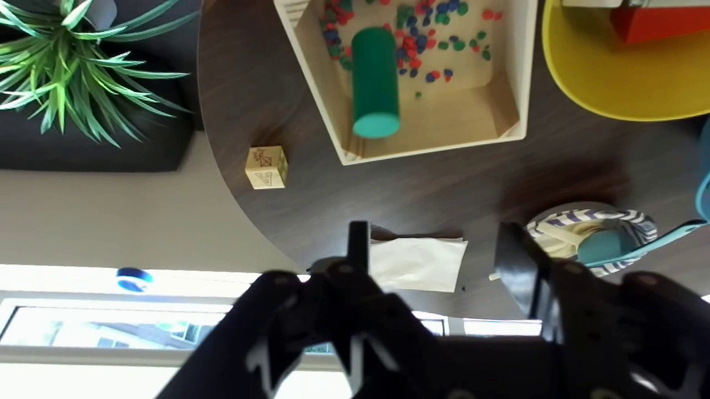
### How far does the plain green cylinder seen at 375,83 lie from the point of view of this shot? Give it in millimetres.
259

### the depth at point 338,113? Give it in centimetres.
29

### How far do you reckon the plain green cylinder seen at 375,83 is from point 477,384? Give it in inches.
8

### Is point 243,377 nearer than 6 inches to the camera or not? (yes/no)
yes

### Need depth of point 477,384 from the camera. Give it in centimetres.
7

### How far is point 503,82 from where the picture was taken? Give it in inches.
11

